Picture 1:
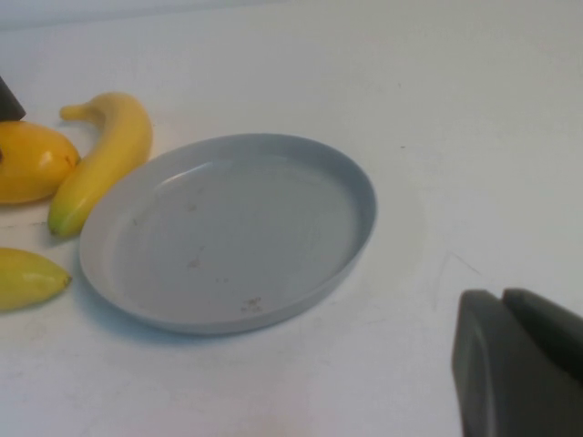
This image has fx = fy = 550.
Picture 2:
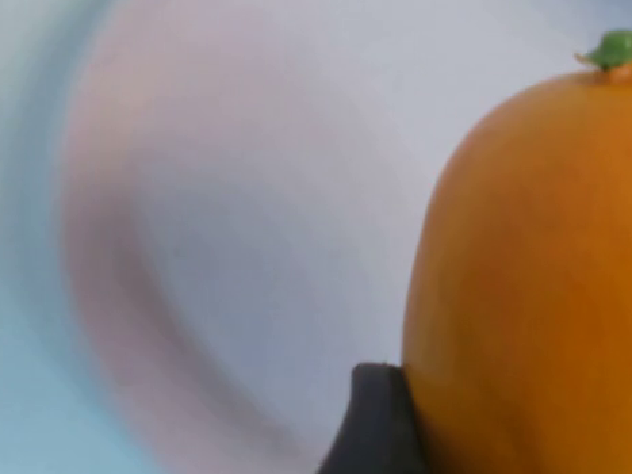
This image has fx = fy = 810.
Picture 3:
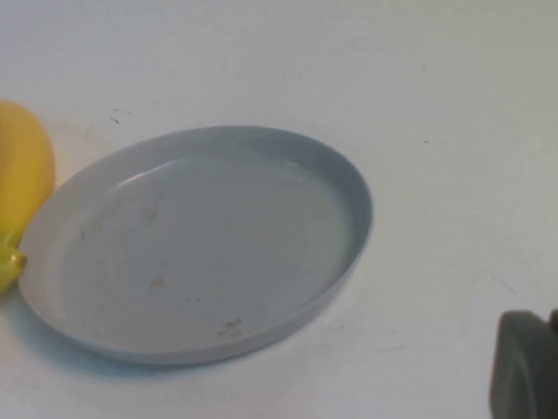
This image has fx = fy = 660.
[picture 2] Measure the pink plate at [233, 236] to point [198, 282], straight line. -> 0.017 metres
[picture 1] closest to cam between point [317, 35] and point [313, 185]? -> point [313, 185]
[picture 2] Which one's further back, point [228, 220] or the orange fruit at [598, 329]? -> point [228, 220]
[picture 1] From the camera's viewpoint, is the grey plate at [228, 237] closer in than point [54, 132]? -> yep
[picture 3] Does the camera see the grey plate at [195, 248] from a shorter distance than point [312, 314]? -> nope
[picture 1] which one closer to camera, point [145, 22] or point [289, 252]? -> point [289, 252]
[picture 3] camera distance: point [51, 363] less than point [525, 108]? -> yep
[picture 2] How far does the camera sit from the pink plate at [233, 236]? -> 0.213 metres
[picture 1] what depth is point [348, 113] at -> 0.474 metres
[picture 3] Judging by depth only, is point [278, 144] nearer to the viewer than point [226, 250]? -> nope
